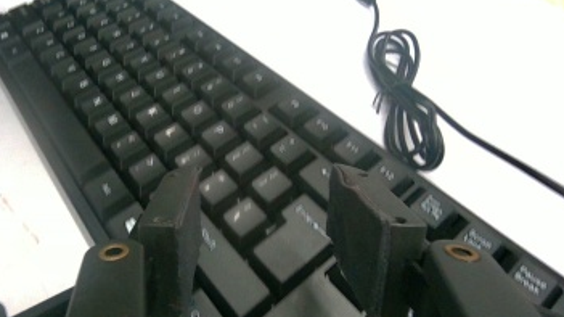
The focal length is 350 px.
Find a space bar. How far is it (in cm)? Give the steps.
Position in the image: (77, 148)
Edge pixels: (44, 127), (70, 109)
Apparent size = √((70 - 44)² + (127 - 109)²) = 32 px
Actual size ≈ 1.7 cm
Distance from the camera = focal length × actual size / apparent size = 350 × 1.7 / 32 = 18.6 cm
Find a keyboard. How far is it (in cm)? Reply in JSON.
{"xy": [145, 98], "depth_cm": 18.8}
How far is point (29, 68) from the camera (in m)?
0.215
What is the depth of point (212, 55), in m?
0.206
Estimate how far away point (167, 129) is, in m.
0.173
